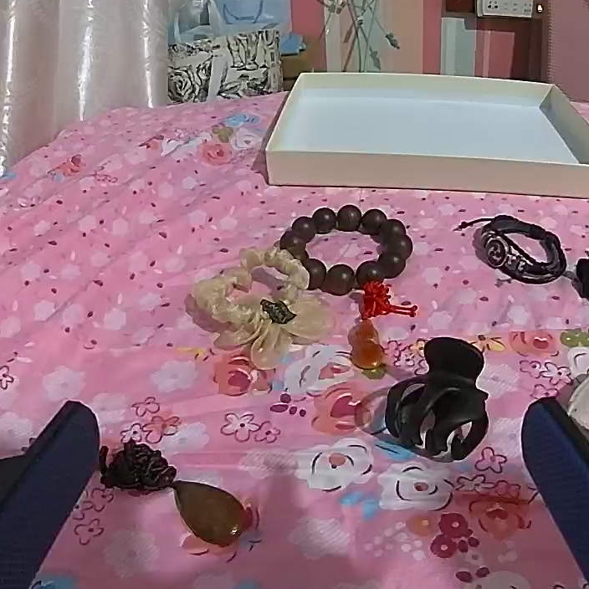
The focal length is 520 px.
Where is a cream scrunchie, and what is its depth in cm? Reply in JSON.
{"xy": [286, 319], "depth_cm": 30.3}
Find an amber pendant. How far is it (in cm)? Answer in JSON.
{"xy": [212, 511], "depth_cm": 21.4}
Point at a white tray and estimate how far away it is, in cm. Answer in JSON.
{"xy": [355, 130], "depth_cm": 55.5}
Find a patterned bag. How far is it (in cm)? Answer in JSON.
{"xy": [239, 65], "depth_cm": 85.1}
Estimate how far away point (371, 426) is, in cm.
25.2
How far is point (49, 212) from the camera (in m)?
0.432
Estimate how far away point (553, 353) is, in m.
0.279
